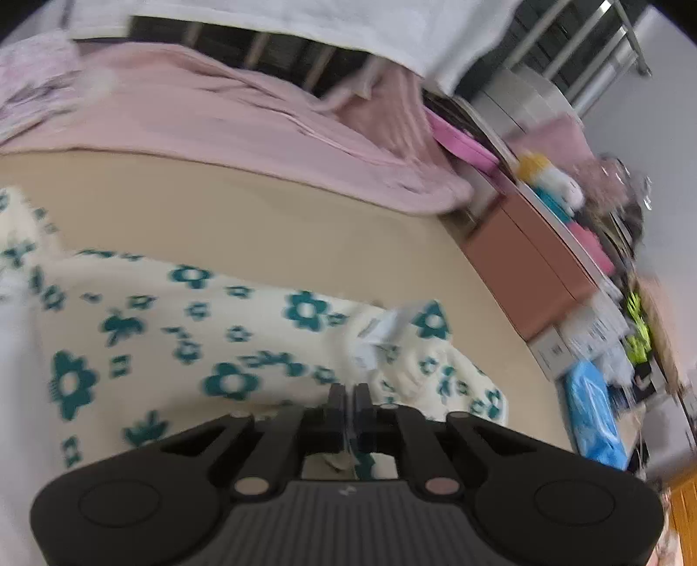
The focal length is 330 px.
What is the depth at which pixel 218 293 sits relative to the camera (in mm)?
186

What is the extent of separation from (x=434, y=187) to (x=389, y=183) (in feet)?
0.27

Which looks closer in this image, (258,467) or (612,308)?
(258,467)

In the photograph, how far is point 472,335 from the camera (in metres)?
0.34

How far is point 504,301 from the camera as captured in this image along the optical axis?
421 millimetres

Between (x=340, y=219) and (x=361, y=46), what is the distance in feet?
1.08

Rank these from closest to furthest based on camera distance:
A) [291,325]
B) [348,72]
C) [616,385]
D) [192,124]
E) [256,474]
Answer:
[256,474]
[291,325]
[192,124]
[616,385]
[348,72]

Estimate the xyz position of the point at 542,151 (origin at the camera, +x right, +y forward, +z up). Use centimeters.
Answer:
(35.4, 46.5, 30.1)

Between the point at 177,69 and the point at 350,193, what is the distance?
364mm

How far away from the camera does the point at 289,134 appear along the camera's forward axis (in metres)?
0.42

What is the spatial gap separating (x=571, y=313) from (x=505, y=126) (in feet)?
1.41

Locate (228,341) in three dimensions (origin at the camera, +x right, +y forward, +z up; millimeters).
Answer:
(-65, 168, -14)

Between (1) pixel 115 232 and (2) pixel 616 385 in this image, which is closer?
(1) pixel 115 232

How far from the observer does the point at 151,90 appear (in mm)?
284

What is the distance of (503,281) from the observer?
16.63 inches

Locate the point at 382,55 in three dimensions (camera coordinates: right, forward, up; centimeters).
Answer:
(5.4, 40.7, 42.7)

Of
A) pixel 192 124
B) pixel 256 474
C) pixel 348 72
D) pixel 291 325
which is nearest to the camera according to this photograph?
pixel 256 474

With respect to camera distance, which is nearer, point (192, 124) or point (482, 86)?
point (192, 124)

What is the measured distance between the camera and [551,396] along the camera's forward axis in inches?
13.82

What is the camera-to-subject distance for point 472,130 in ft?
1.72

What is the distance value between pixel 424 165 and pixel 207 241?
429 millimetres

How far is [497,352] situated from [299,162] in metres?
0.33

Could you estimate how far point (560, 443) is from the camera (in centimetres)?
30.2
